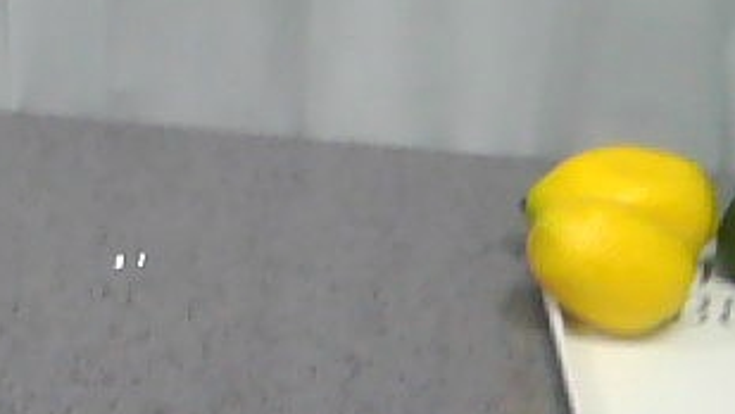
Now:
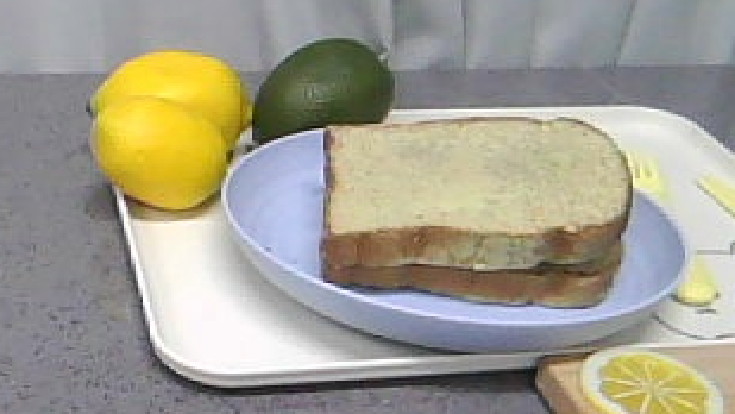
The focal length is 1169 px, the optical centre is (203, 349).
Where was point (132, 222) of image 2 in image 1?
[566, 341]
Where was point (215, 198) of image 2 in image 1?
[670, 325]
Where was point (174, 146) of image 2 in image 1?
[629, 261]
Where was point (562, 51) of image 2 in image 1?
out of view
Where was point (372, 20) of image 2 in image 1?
out of view
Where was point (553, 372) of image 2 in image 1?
out of view
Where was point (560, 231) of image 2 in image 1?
out of view
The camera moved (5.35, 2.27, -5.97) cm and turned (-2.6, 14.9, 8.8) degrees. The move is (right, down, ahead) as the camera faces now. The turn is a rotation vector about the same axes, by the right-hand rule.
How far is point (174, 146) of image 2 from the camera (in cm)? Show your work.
Match in image 1: (629, 261)
Lens distortion: small
With the camera's turn undone = (629, 261) rotated by (2.6, -14.9, -8.8) degrees = (289, 175)
Parallax in x = 289 - 174 = 115 px
Pixels from centre = 289 - 203 = 86 px
Depth = (focal length * move right - pixels from centre * move ahead) / parallax = (1169 * 5.35 - 86 * (-5.97)) / 115 = (6254.15 - (-513.42)) / 115 = 6767.57 / 115 = 58.8 cm
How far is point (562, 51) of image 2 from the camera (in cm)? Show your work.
Match in image 1: out of view, so can't triangulate
Estimated depth: about 84.0 cm
